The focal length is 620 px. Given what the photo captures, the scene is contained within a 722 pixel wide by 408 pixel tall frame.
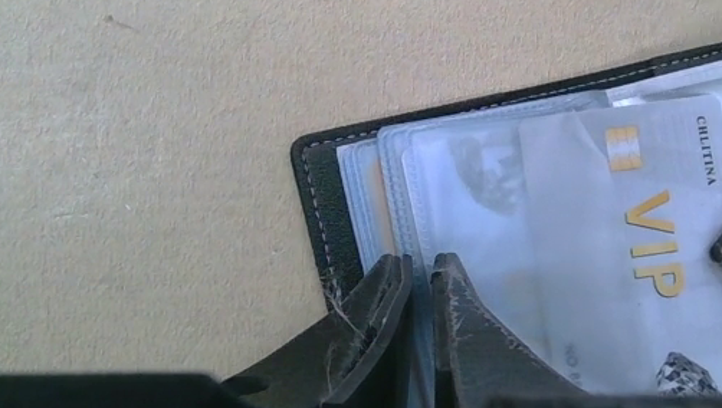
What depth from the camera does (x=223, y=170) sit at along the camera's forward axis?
16.0 cm

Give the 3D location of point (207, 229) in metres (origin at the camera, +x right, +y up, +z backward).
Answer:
(-0.037, -0.006, -0.161)

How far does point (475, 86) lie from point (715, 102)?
6.5 cm

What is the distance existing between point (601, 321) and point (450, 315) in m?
0.07

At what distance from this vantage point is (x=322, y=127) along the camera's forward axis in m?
0.16

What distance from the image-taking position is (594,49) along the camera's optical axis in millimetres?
165

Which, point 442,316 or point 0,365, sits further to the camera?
point 0,365

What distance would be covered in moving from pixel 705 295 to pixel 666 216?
0.077 ft

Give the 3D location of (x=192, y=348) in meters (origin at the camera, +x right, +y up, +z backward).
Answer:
(-0.041, -0.035, -0.162)

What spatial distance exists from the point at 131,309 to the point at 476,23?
0.373ft

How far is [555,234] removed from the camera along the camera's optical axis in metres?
0.15

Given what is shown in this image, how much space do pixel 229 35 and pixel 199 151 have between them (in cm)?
3.0

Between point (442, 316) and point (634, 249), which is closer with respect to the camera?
point (442, 316)

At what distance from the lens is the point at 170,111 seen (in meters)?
0.16

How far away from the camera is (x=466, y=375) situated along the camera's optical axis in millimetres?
77

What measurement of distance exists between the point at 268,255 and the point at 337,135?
0.04m

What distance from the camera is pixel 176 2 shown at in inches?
6.19

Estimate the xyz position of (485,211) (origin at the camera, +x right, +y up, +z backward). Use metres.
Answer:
(0.031, -0.002, -0.153)

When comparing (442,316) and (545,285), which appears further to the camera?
(545,285)

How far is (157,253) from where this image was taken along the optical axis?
16.0cm

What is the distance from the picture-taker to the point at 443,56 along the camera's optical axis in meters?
0.16
